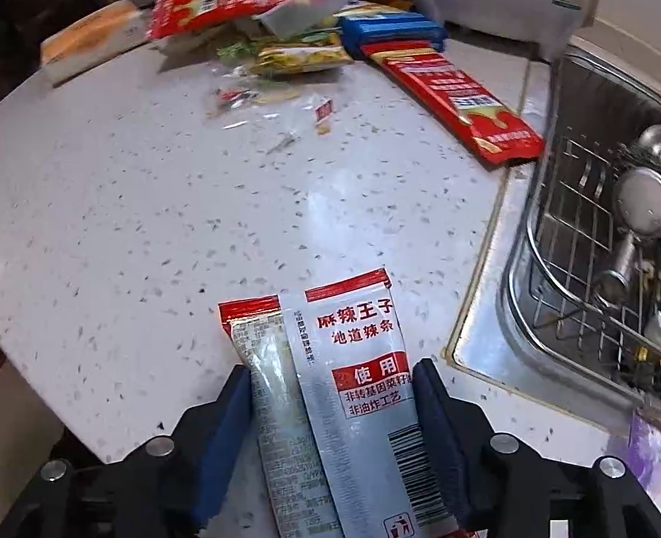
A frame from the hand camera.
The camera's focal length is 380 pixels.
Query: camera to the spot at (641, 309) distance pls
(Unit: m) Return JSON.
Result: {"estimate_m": 0.223}
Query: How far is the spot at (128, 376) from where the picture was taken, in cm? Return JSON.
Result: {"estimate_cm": 12.9}
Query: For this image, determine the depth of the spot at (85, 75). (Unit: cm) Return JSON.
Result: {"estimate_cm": 28.3}
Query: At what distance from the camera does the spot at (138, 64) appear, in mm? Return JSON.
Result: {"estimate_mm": 280}
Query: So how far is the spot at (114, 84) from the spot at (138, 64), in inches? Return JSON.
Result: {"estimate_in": 1.4}
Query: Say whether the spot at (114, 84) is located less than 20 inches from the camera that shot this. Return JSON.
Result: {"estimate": true}
